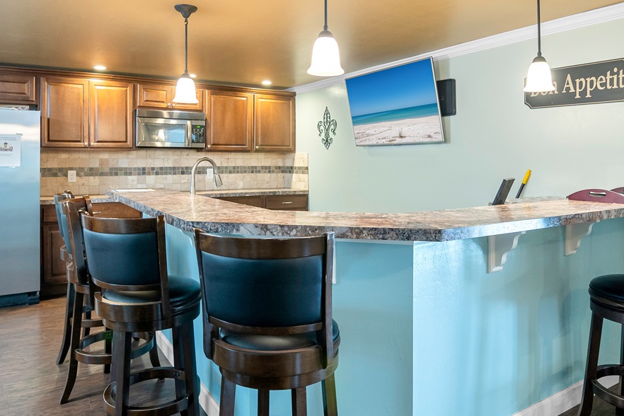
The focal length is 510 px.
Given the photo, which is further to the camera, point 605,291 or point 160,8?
point 160,8

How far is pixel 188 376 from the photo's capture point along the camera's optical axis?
2073mm

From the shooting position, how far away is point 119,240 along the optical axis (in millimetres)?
1855

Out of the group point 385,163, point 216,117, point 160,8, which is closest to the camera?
point 160,8

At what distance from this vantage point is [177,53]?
172 inches

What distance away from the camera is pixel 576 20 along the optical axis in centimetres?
314

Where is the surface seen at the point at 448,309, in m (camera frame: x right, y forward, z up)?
(0.53, 1.92, -0.39)

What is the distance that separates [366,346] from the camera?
1.88 m

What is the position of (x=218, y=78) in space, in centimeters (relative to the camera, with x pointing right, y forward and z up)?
(-101, 558, 140)

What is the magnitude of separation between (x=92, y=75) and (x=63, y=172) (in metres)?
1.03

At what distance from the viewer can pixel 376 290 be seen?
1.85 metres

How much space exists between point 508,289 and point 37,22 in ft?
10.9

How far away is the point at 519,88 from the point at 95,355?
10.3 ft

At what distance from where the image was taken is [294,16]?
3.27 meters

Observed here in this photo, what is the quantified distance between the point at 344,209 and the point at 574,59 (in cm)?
279

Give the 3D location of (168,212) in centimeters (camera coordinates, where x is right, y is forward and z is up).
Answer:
(-59, 210, -2)

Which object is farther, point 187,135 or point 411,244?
point 187,135

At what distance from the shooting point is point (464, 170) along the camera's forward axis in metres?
3.98

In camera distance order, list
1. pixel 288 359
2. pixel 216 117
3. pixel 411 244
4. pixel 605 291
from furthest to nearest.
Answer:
1. pixel 216 117
2. pixel 605 291
3. pixel 411 244
4. pixel 288 359

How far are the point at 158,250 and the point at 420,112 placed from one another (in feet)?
9.79

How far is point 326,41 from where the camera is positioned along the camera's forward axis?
217 centimetres

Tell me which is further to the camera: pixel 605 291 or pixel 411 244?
pixel 605 291

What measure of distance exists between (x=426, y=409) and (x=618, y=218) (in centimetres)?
181
